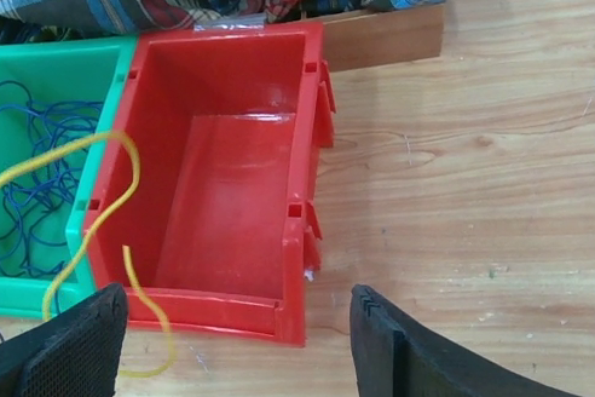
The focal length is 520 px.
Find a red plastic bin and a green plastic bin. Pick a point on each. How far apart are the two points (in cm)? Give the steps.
Red plastic bin: at (227, 107), depth ≈ 37.7 cm
Green plastic bin: at (70, 70), depth ≈ 36.2 cm
Difference across the image ≈ 11.1 cm
Depth difference = 37.7 - 36.2 = 1.5 cm
Straight-line distance = sqrt(difference across the image^2 + depth difference^2) = sqrt(11.1^2 + 1.5^2) = 11.2 cm
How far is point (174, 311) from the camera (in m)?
0.293
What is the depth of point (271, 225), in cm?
34.2
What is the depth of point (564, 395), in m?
0.073
